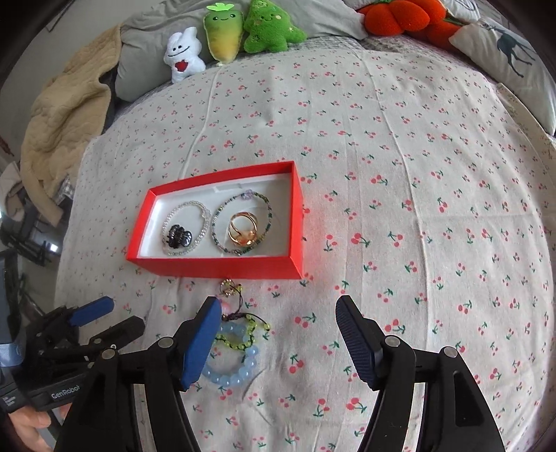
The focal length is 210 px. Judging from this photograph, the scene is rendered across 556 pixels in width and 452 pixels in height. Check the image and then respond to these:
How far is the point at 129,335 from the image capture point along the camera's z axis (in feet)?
0.428

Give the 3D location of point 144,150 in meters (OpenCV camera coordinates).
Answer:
(-0.279, -0.195, 0.349)

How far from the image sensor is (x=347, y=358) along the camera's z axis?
0.510ft

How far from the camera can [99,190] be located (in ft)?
1.230

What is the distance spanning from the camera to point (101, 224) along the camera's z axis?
30.7 centimetres

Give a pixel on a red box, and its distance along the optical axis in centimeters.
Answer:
(215, 268), 18.0 centimeters

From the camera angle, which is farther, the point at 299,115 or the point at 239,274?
the point at 299,115

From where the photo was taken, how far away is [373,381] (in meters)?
0.061

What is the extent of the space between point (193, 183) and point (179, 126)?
23.2 centimetres

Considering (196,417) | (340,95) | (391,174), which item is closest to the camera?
(196,417)

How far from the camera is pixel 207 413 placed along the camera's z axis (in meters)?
0.153

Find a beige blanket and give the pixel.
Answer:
(66, 132)

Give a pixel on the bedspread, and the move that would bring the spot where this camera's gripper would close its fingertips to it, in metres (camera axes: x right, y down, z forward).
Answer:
(417, 209), offset (0.142, -0.073, 0.058)

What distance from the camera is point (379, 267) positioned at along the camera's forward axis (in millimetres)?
177

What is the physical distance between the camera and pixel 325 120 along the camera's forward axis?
10.37 inches

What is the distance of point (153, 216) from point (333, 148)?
228 millimetres

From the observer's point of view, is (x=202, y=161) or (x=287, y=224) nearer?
(x=287, y=224)

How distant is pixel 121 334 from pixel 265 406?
136 mm

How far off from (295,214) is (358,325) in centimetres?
10.7

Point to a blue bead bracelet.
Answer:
[240, 372]

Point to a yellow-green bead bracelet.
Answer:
(252,327)

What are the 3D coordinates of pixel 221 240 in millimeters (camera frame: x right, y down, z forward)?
(-53, -4, 191)
